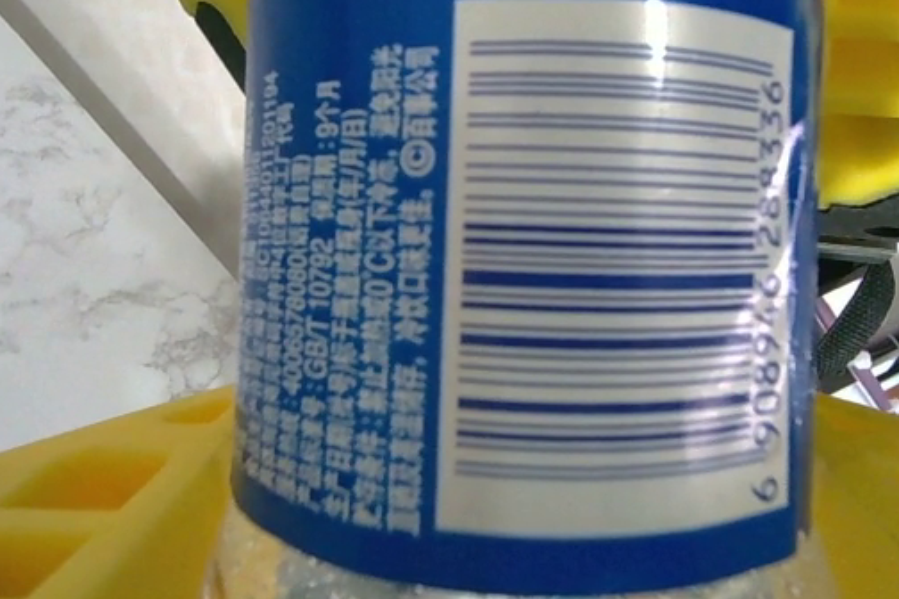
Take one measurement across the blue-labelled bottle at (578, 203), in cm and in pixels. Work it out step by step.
Actual size ≈ 4.9 cm
Endpoints: (245, 203), (814, 203)
Size in the image = 814 - 245 = 569 px
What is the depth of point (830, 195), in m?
0.083
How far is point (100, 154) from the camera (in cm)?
58.1
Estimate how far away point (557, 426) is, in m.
0.049
